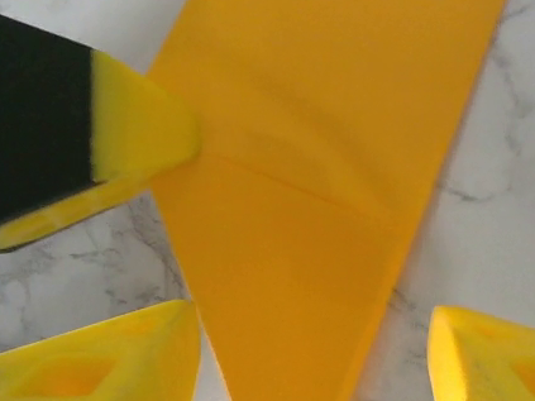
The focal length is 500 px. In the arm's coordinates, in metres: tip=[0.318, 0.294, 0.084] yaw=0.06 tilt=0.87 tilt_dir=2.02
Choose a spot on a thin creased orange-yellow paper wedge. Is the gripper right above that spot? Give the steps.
Thin creased orange-yellow paper wedge: at (325, 49)
Spot straight below the gripper: (410, 326)
Gap right in the image: about -0.022 m
Gap up in the image: about 0.097 m
Image right, in the arm's axes = (cos(yaw), sin(yaw)) = (cos(0.06), sin(0.06)) = (0.998, 0.060)
Image up, in the arm's axes = (-sin(yaw), cos(yaw)) = (-0.060, 0.998)
Move = gap right * image right + gap up * image up = -0.022 * (0.998, 0.060) + 0.097 * (-0.060, 0.998) = (-0.028, 0.095) m
Goal = tip + move = (0.318, 0.294) + (-0.028, 0.095) = (0.290, 0.389) m
Distance to move = sqrt((-0.028)^2 + 0.095^2) = 0.099 m
Lined up (within 0.02 m)? 0.099 >= 0.02, so no
